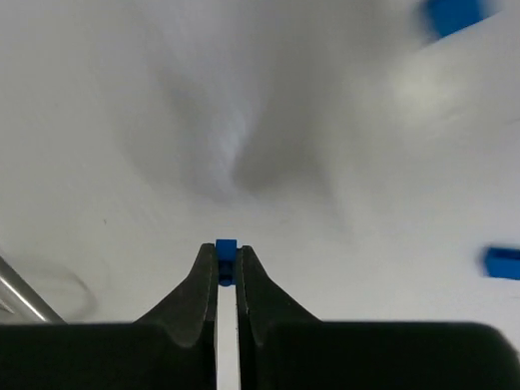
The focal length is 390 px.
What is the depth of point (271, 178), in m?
0.16
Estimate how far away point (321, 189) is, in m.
0.15
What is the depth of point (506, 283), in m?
0.16
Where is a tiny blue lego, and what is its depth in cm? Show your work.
Location: (503, 262)
Edges: (506, 277), (509, 248)
Size in the image = √((509 − 506)² + (277 − 248)²) = 29 px
True size ≈ 1.2 cm
Depth = focal length × true size / size in the image = 390 × 1.2 / 29 = 16.1 cm
